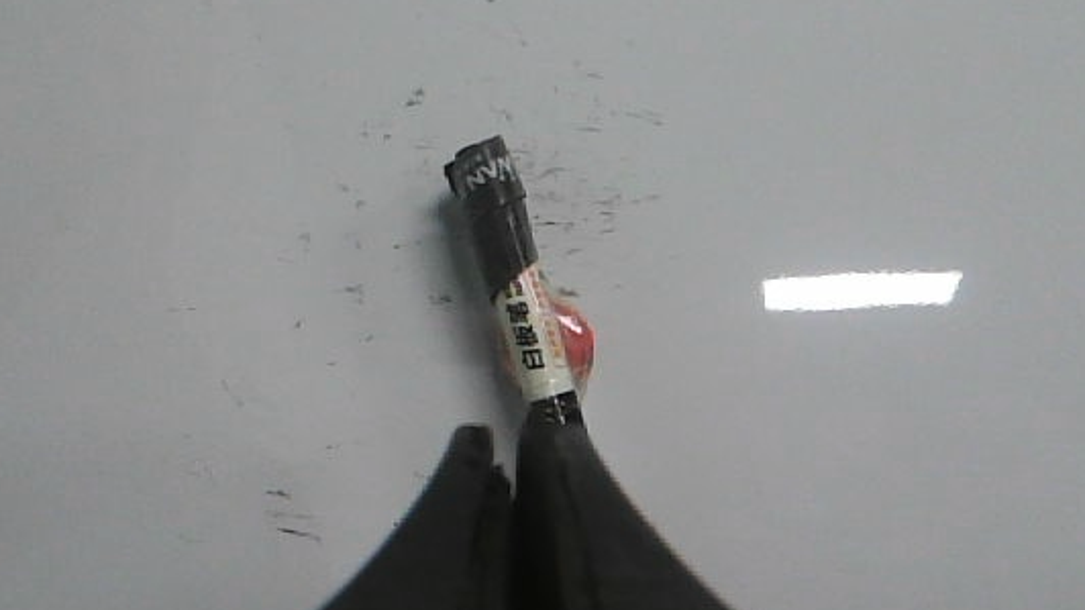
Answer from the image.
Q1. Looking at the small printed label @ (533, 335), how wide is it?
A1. 1.6 cm

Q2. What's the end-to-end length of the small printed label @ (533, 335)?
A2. 3.5 cm

